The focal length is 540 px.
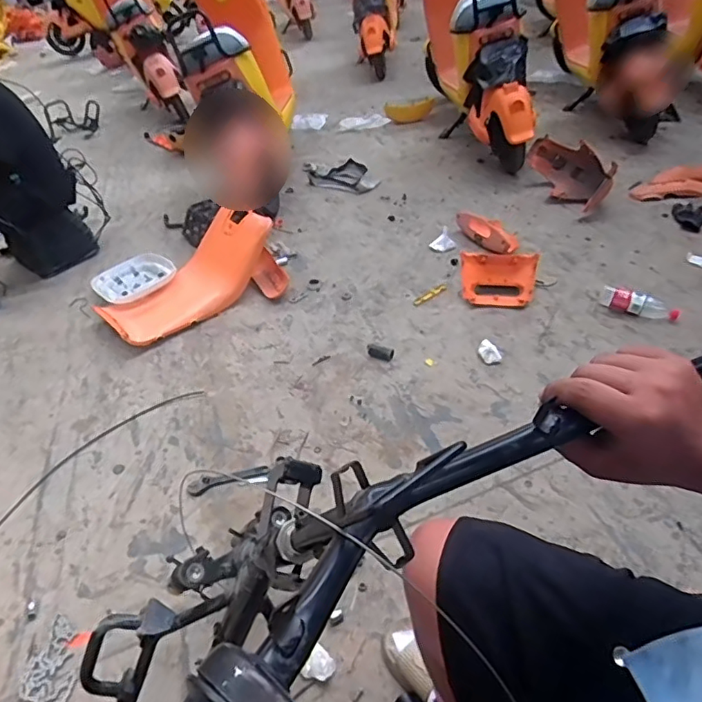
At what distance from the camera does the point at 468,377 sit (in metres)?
1.497

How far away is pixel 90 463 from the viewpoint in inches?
54.21

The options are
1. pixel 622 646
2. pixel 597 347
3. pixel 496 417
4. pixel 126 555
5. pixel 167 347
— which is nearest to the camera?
pixel 622 646

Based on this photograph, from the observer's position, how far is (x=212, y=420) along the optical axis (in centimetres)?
145.9

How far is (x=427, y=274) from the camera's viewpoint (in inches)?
75.74

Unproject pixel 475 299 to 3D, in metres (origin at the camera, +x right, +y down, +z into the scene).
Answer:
(0.407, -0.169, 1.759)

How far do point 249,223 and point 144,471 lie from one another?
3.034ft

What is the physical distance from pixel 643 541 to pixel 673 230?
1.382 meters

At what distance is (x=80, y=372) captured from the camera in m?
1.644

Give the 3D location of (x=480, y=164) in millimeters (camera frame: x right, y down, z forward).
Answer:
(635, -912, 2626)

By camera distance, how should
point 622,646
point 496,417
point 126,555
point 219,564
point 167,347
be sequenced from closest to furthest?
point 622,646, point 219,564, point 126,555, point 496,417, point 167,347

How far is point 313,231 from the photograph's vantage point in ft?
7.294

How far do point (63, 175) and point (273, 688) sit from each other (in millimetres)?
2225

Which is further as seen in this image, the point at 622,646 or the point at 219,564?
the point at 219,564

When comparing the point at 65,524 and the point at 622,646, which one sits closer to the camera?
the point at 622,646

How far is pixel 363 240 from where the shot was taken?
2128 mm

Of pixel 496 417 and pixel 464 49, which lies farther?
pixel 464 49

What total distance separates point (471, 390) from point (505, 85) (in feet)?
4.767

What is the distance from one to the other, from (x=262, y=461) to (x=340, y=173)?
1.700 metres

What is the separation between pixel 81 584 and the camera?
44.26 inches

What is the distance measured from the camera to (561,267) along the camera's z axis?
1.863 metres

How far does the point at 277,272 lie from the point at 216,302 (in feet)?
0.815

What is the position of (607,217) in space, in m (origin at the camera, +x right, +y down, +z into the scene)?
(1.010, -0.526, 2.108)
